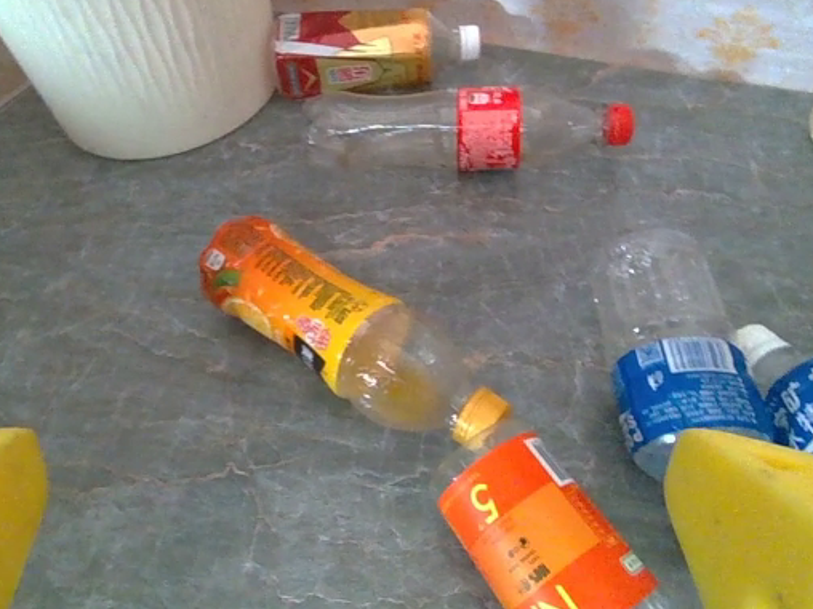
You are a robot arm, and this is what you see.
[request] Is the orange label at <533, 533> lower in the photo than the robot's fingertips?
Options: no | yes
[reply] yes
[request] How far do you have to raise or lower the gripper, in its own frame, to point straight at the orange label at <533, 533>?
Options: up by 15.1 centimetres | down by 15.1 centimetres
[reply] down by 15.1 centimetres
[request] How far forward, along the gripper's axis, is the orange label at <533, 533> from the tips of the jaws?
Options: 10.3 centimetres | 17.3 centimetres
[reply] 10.3 centimetres
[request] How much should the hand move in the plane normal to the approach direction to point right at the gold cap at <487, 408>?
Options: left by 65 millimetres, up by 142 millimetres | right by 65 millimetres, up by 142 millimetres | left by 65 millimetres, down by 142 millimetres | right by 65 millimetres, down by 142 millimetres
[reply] right by 65 millimetres, down by 142 millimetres
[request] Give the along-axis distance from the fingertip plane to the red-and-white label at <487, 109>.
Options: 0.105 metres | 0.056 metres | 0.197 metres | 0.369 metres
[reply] 0.369 metres
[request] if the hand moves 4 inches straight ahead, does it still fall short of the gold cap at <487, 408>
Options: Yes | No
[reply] Yes
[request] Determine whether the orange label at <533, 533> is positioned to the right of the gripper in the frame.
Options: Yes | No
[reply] Yes
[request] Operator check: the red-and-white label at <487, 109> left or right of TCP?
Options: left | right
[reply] right
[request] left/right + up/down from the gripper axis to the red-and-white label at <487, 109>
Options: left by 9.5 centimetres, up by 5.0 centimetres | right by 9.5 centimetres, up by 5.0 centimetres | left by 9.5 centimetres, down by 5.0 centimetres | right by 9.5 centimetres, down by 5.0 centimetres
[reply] right by 9.5 centimetres, down by 5.0 centimetres
